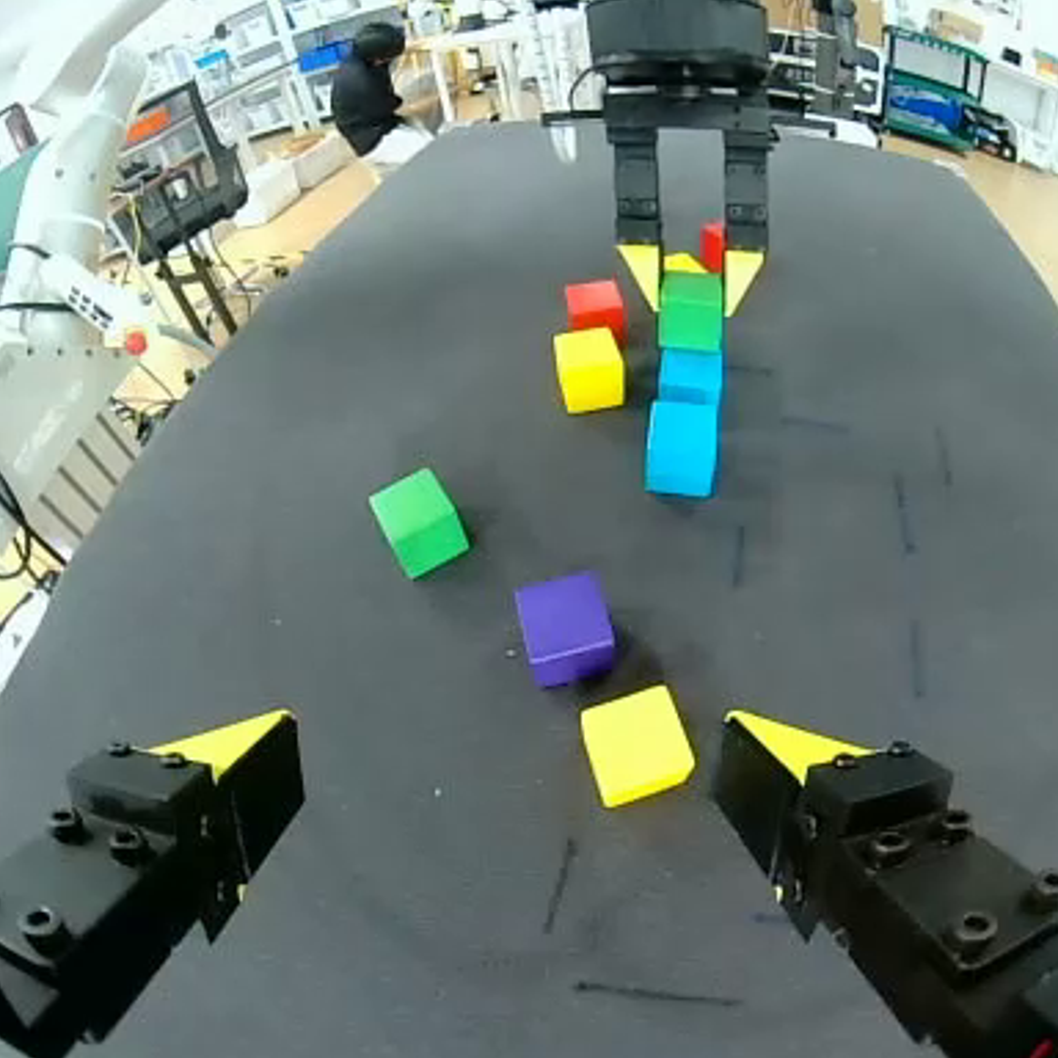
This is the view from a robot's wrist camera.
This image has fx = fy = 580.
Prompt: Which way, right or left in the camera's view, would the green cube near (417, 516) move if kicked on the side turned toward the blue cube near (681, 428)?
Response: left

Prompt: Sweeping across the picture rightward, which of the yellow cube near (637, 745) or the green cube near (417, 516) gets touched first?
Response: the green cube

